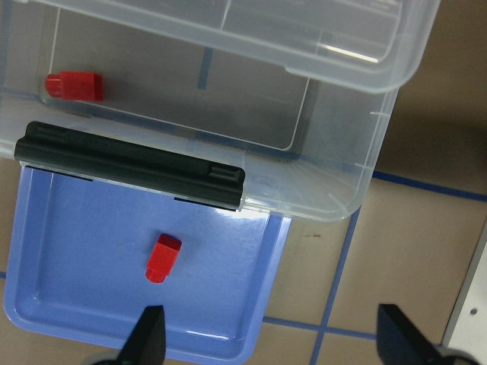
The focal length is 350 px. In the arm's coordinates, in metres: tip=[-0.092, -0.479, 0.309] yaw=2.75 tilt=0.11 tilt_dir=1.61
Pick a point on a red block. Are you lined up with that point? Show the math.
Red block: pixel (164, 252)
Going straight down, the gripper lands at: (243, 179)
Error right in the picture ≈ -0.102 m
Error up in the picture ≈ -0.088 m
Picture right, in the arm's axes = (cos(yaw), sin(yaw)) = (cos(2.75), sin(2.75)) = (-0.924, 0.382)
Picture up, in the arm's axes = (-sin(yaw), cos(yaw)) = (-0.382, -0.924)
Move = error right * picture right + error up * picture up = -0.102 * (-0.924, 0.382) + (-0.088) * (-0.382, -0.924) = (0.128, 0.042) m
Goal = tip + move = (-0.092, -0.479) + (0.128, 0.042) = (0.036, -0.437) m
Distance to move = sqrt(0.128^2 + 0.042^2) = 0.135 m
Lined up (within 0.02 m)? 0.135 >= 0.02, so no
